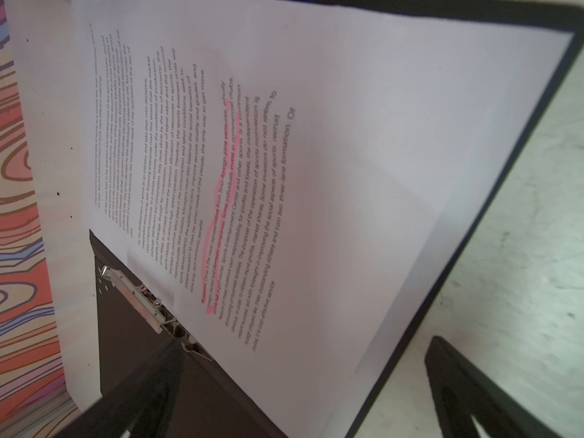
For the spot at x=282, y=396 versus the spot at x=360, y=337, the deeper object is the spot at x=282, y=396.
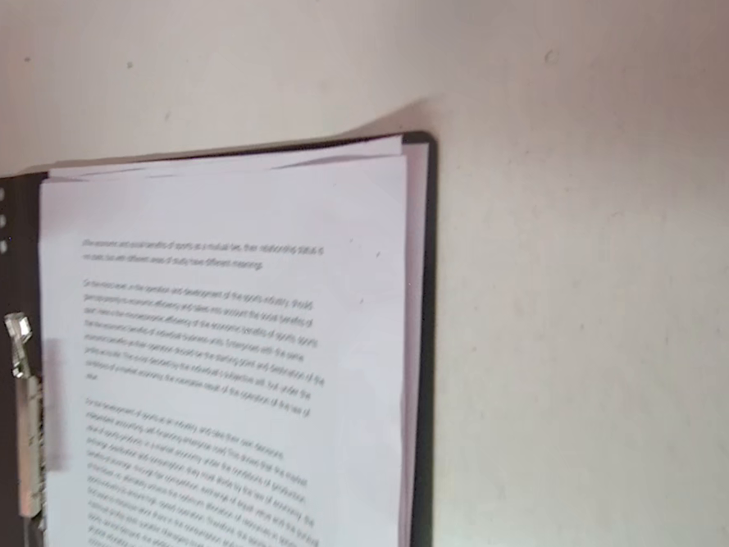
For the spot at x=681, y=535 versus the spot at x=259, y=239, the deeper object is the spot at x=259, y=239.
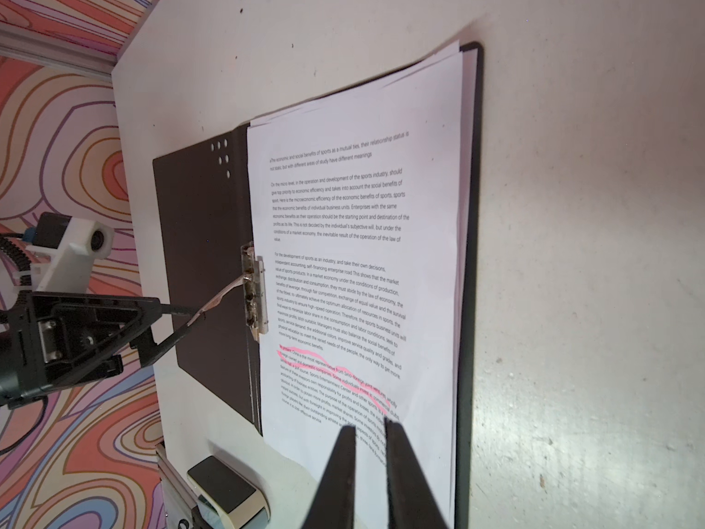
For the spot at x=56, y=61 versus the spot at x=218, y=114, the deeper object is the spot at x=56, y=61.
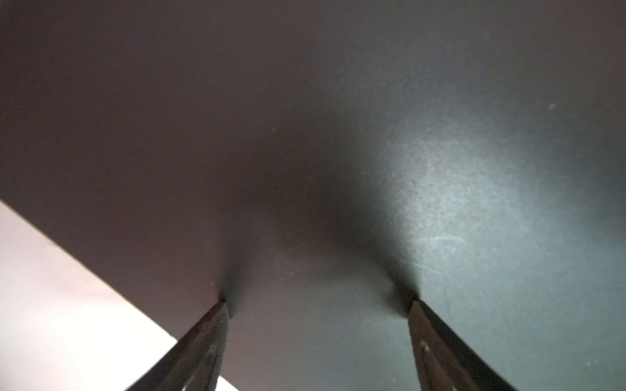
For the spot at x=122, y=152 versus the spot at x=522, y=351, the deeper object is the spot at x=522, y=351.
